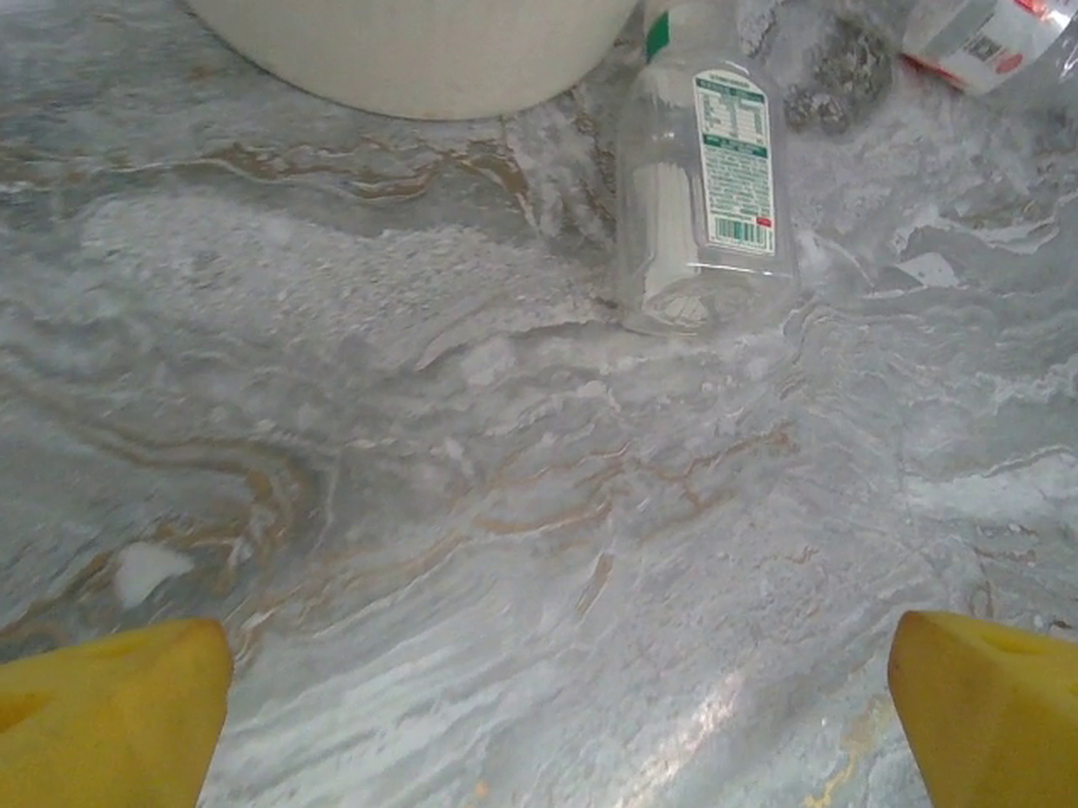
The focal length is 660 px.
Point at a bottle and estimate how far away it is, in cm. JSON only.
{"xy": [704, 234], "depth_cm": 22.6}
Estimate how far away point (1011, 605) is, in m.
0.29
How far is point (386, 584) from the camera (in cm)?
22.3
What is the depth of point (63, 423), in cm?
21.1
